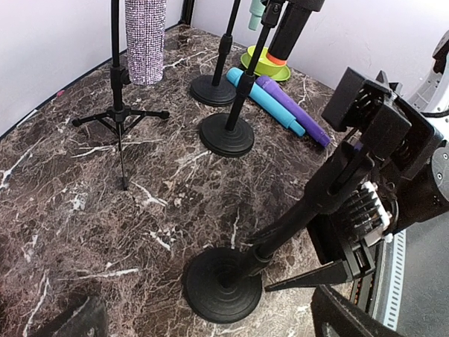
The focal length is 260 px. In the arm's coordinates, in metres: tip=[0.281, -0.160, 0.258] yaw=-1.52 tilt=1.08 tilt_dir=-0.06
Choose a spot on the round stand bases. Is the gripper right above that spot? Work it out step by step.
Round stand bases: pixel (227, 134)
Spot straight below the gripper: (173, 329)
Offset right in the picture ≈ 0.082 m
Offset up in the picture ≈ 0.332 m
Picture right, in the arm's axes = (cos(yaw), sin(yaw)) = (cos(-1.52), sin(-1.52)) = (0.051, -0.999)
Picture up, in the arm's axes = (-sin(yaw), cos(yaw)) = (0.999, 0.051)
Move = offset right × picture right + offset up × picture up = 0.082 × (0.051, -0.999) + 0.332 × (0.999, 0.051) = (0.336, -0.065) m
New position = tip + move = (0.281, -0.160) + (0.336, -0.065) = (0.617, -0.225) m
Distance to move = √(0.336² + (-0.065)²) = 0.342 m
Lined up (within 0.02 m)? 0.342 ≥ 0.02, so no
